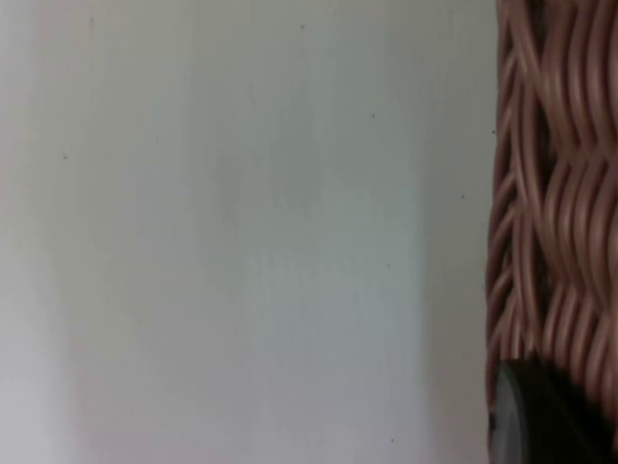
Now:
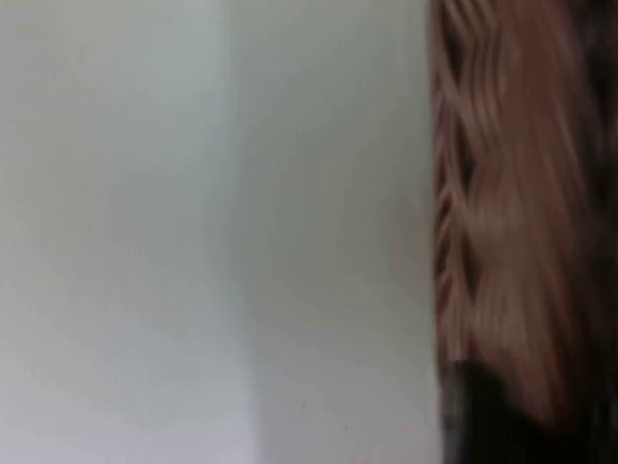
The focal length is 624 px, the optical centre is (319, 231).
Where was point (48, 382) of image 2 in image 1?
out of view
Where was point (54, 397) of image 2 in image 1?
out of view
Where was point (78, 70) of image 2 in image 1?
out of view
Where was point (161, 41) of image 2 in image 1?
out of view
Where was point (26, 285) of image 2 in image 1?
out of view
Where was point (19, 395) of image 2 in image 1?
out of view
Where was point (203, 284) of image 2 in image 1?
out of view
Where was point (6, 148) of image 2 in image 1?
out of view
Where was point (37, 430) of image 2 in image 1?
out of view
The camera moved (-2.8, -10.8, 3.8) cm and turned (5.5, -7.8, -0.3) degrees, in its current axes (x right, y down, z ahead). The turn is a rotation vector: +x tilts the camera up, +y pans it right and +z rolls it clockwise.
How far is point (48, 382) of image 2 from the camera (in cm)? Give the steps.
Match in image 1: out of view, so can't triangulate
Depth ~ 15.4 cm
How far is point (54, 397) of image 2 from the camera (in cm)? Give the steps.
Match in image 1: out of view, so can't triangulate
Depth ~ 15.4 cm
